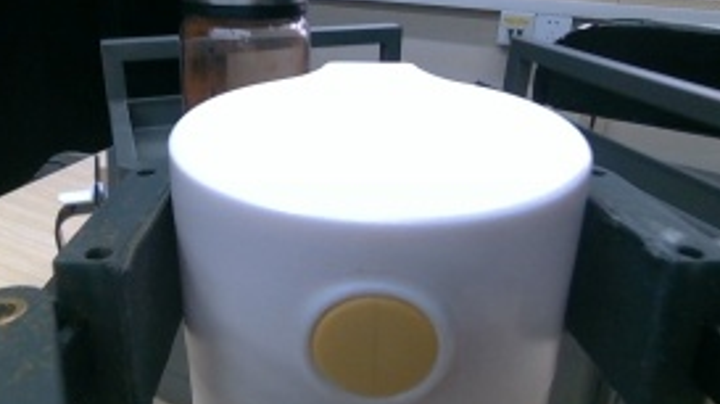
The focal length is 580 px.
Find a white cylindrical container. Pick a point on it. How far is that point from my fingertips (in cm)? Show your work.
Where the fingertips would meet: pixel (358, 192), depth: about 11.2 cm
White cylindrical container: pixel (378, 183), depth: about 6.9 cm
Forward = object depth - fingertip depth = 6.9 - 11.2 = -4.3 cm
Right of the fingertips: about -0.1 cm
Down from the fingertips: about -0.4 cm
Total distance = sqrt(forward^2 + right^2 + down^2) = sqrt((-4.3)^2 + (-0.1)^2 + (-0.4)^2) = 4.3 cm
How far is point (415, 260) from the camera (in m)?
0.06
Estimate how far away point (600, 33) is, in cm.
84.4
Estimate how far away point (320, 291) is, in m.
0.07
